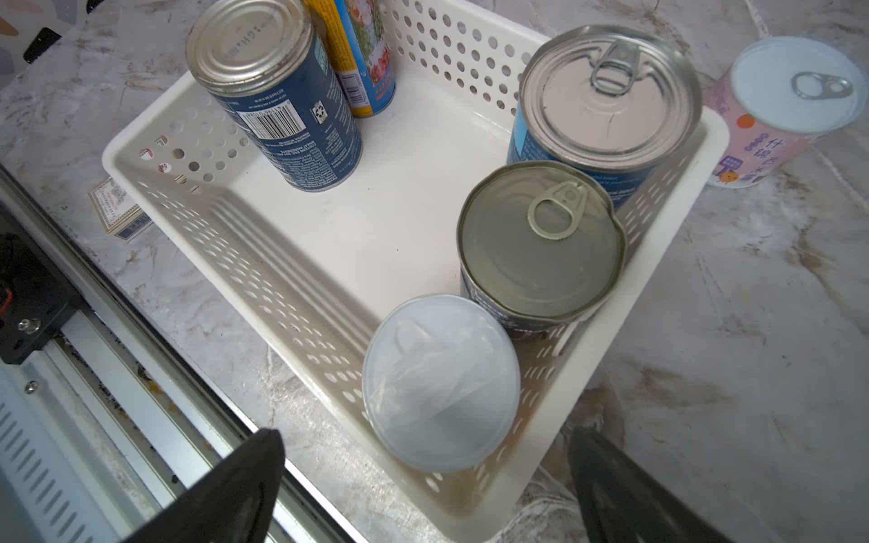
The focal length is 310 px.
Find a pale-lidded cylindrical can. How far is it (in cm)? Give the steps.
Location: (258, 61)
Edge pixels: (240, 126), (324, 50)
Size in pixels = √((324 − 240)² + (126 − 50)²) = 113 px
Real size ≈ 7.6 cm
Depth = focal length × real size ÷ size in pixels = 310 × 7.6 ÷ 113 = 20.8 cm
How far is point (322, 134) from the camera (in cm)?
23.8
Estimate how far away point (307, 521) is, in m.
0.211
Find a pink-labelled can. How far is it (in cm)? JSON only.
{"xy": [789, 93], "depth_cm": 20.1}
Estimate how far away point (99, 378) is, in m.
0.265
